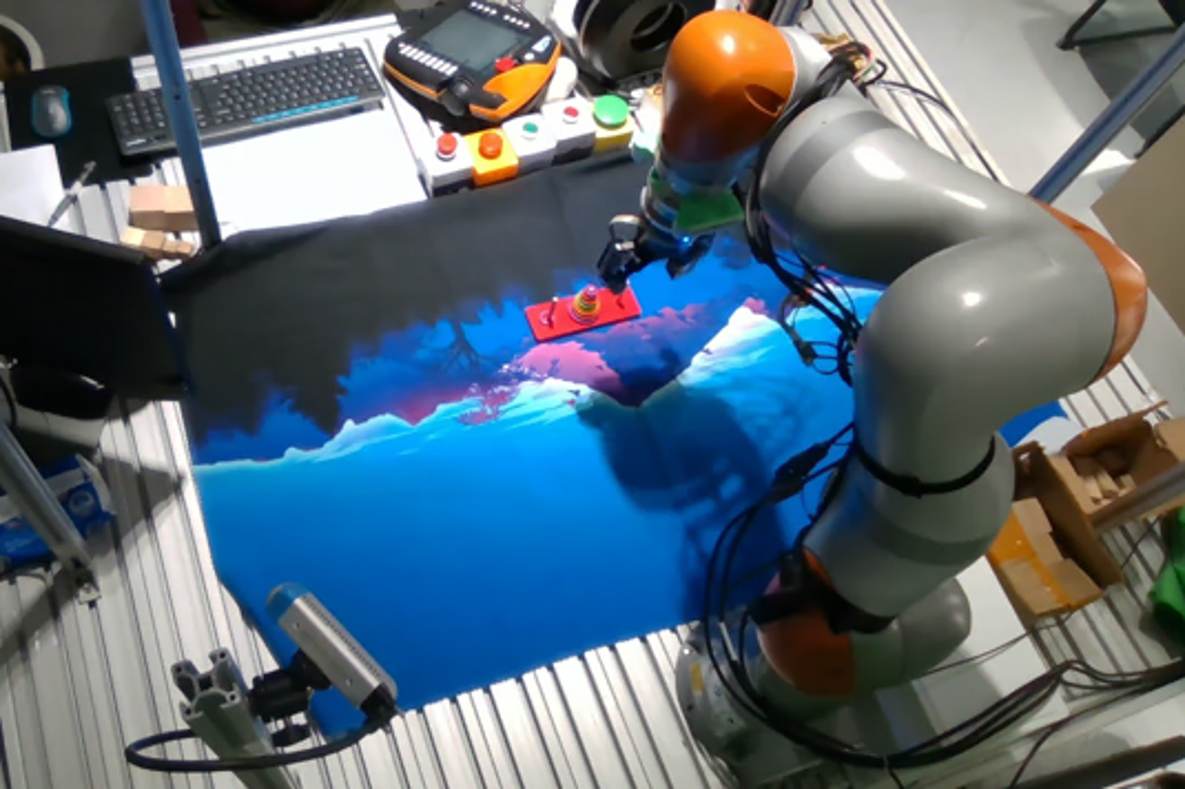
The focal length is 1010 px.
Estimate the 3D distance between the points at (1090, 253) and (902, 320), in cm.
14.6
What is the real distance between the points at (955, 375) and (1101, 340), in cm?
11.0
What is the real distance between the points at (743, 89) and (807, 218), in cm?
17.4
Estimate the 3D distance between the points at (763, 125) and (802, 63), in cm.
7.5
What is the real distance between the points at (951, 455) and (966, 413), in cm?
4.8
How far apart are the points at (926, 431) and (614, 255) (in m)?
0.563
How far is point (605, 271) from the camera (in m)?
1.271
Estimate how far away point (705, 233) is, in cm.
126.5
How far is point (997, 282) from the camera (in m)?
0.704
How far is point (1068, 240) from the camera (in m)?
0.731
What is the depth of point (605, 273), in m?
1.266
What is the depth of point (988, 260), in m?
0.720
